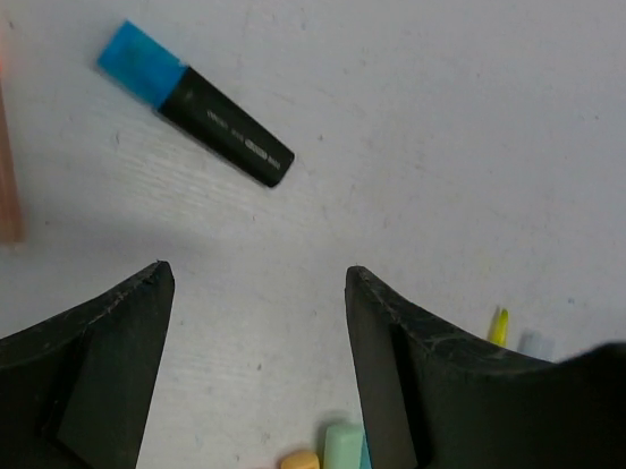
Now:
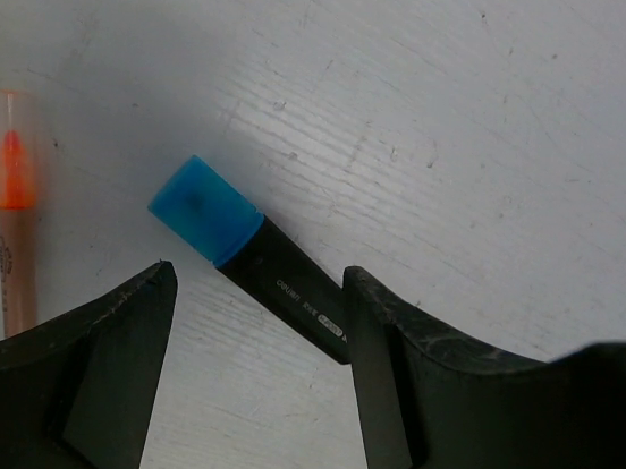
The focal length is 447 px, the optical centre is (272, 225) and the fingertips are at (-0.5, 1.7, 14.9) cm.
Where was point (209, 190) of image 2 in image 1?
[141, 46]
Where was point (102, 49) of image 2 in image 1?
out of view
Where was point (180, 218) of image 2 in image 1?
[122, 69]
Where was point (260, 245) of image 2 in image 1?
[188, 83]
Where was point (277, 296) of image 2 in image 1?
[209, 127]
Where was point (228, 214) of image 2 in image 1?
[159, 61]
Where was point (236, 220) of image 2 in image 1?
[166, 68]
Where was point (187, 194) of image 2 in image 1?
[125, 49]
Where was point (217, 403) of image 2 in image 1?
[180, 243]
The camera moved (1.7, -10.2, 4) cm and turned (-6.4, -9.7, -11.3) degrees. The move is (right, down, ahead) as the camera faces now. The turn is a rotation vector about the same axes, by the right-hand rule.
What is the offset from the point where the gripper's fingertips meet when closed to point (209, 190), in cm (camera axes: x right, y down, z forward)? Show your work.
Same point in image 1: (141, 46)
Lens distortion: small
With the camera's turn undone = (141, 46) rotated by (6.4, 9.7, 11.3) degrees = (258, -24)
Shift in y = -24 - 190 = -214 px
Pixels from centre = -24 - 225 = -249 px
Depth = (focal length * move down - pixels from centre * move ahead) / shift = (447 * (-10.2) - (-249) * 4) / (-214) = (-4559.4 - (-996)) / (-214) = -3563.4 / (-214) = 16.7 cm
Right of the camera = (x - centre x) * depth / focal length = (209 - 272) * 16.7 / 447 = -2.4 cm
Down from the camera = (y - centre y) * depth / focal length = (190 - 225) * 16.7 / 447 = -1.3 cm
Offset = (right, down, depth) - fingertips = (-2.4, -1.3, 16.7) - (-0.5, 1.7, 14.9) = (-1.9, -3.0, 1.8) cm
Would closing now pinch that exact spot? no
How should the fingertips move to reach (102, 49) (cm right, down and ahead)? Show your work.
Same point in image 1: out of view, so can't triangulate
Depth: about 15.2 cm
Right of the camera = (x - centre x) * depth / focal length = (102 - 272) * 15.2 / 447 = -5.8 cm
Down from the camera = (y - centre y) * depth / focal length = (49 - 225) * 15.2 / 447 = -6.0 cm
Offset = (right, down, depth) - fingertips = (-5.8, -6.0, 15.2) - (-0.5, 1.7, 14.9) = (-5.3, -7.7, 0.3) cm
Would closing now pinch that exact spot? no
